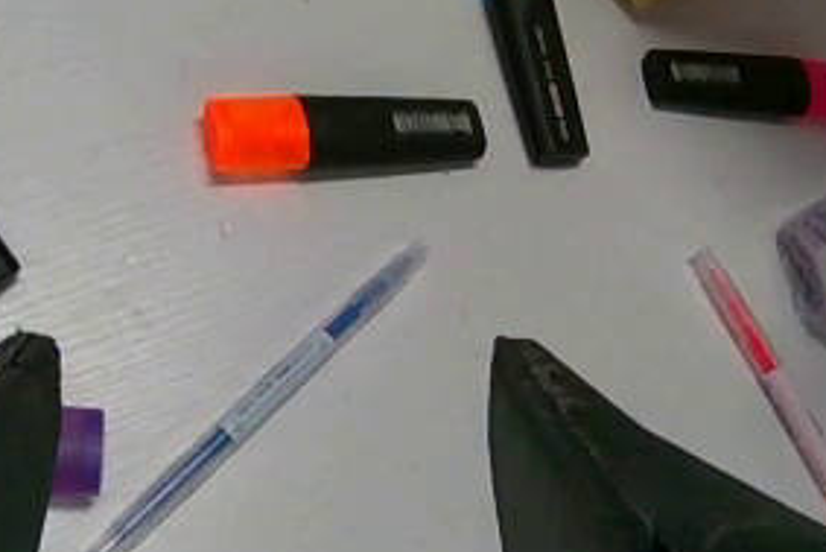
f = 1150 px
- I'd like to know the width of the orange-capped highlighter near (258, 135).
- 1.0in.
- What's nearer the camera in this picture, the blue-capped highlighter near (529, 45) or the thin blue pen near (284, 381)?
- The thin blue pen.
- Length of the straight line joining the blue-capped highlighter near (529, 45) and the thin blue pen near (284, 381)?
- 6.7in.
- What depth does the camera see the orange-capped highlighter near (258, 135) at?
- 15.2in.
